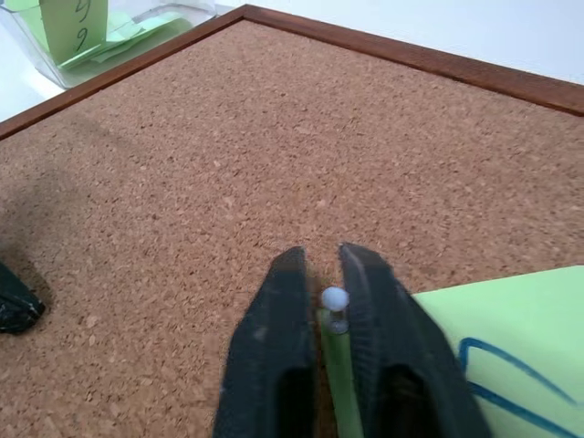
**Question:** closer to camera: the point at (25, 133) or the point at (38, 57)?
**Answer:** point at (25, 133)

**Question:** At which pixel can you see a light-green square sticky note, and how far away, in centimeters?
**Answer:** (496, 351), 9 cm

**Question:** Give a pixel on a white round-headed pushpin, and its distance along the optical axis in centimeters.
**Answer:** (335, 297), 9 cm

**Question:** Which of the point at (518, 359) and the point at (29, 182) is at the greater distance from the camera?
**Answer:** point at (29, 182)

